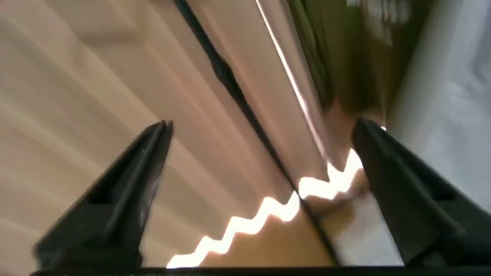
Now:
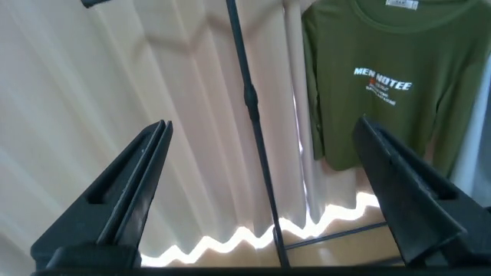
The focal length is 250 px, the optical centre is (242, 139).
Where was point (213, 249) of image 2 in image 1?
[242, 232]
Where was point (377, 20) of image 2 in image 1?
out of view
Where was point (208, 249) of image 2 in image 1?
[236, 234]
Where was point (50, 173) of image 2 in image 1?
[46, 216]
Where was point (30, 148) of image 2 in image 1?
[11, 200]
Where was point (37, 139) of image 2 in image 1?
[13, 189]
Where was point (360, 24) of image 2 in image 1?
out of view
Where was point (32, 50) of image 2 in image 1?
out of view
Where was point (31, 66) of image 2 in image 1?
out of view
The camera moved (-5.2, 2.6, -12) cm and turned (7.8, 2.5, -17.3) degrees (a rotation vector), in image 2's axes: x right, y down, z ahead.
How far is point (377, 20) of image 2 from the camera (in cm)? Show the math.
In image 1: out of view, so can't triangulate
Estimated depth: about 46.9 cm
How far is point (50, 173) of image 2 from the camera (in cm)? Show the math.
In image 1: (46, 216)
Lens distortion: small
Corrected for the turn = (46, 216) rotated by (-7.8, -2.5, 17.3) degrees = (-1, 188)
Shift in x = -1 - 50 = -51 px
Pixels from centre = -1 - 242 = -243 px
Depth = (focal length * move right - pixels from centre * move ahead) / shift = (250 * (-5.2) - (-243) * (-12)) / (-51) = (-1300 - 2916) / (-51) = -4216 / (-51) = 82.7 cm
